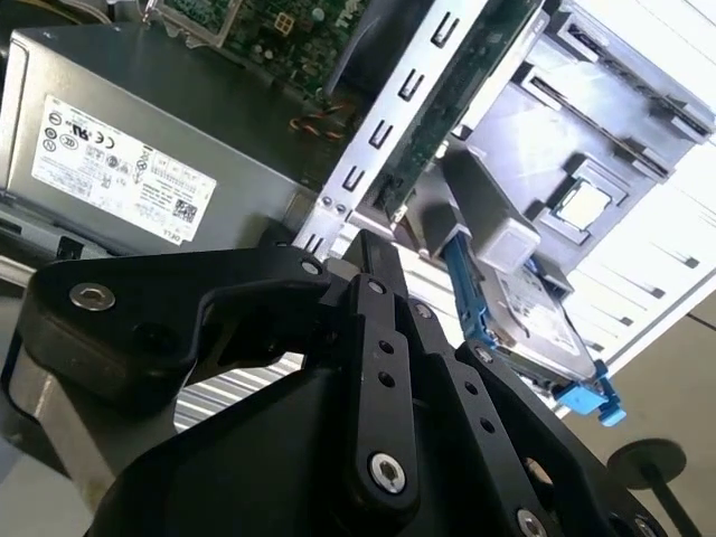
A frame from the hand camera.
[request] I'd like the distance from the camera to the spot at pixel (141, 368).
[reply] I'd say 0.064 meters.
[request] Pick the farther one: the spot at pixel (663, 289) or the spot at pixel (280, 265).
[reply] I think the spot at pixel (663, 289).
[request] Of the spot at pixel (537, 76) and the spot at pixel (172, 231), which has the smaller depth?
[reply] The spot at pixel (172, 231) is in front.
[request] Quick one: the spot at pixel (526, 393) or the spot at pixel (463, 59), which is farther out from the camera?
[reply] the spot at pixel (463, 59)
